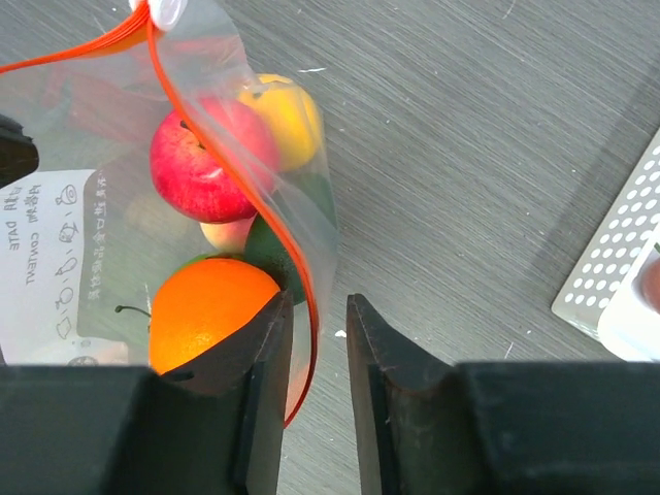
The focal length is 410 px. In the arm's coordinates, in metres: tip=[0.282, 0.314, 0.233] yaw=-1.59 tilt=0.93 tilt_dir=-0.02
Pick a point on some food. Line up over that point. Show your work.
Food: at (191, 180)
Spot straight below the gripper: (322, 286)
Error right in the image ≈ -0.076 m
Error up in the image ≈ 0.065 m
Image right, in the arm's axes = (cos(yaw), sin(yaw)) = (cos(-1.59), sin(-1.59)) = (-0.019, -1.000)
Image up, in the arm's axes = (-sin(yaw), cos(yaw)) = (1.000, -0.019)
Move = error right · image right + error up · image up = -0.076 · (-0.019, -1.000) + 0.065 · (1.000, -0.019) = (0.066, 0.075) m
Target = tip + move = (0.282, 0.314) + (0.066, 0.075) = (0.348, 0.389) m
Length of the move = √(0.066² + 0.075²) = 0.100 m
Lined up before moving (within 0.02 m)? 0.100 ≥ 0.02, so no
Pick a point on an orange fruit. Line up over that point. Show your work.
Orange fruit: at (204, 303)
Spot straight below the gripper: (322, 286)
Error right in the image ≈ -0.060 m
Error up in the image ≈ -0.005 m
Image right, in the arm's axes = (cos(yaw), sin(yaw)) = (cos(-1.59), sin(-1.59)) = (-0.019, -1.000)
Image up, in the arm's axes = (-sin(yaw), cos(yaw)) = (1.000, -0.019)
Move = error right · image right + error up · image up = -0.060 · (-0.019, -1.000) + (-0.005) · (1.000, -0.019) = (-0.004, 0.060) m
Target = tip + move = (0.282, 0.314) + (-0.004, 0.060) = (0.278, 0.374) m
Length of the move = √((-0.004)² + 0.060²) = 0.060 m
Lined up before moving (within 0.02 m)? 0.060 ≥ 0.02, so no
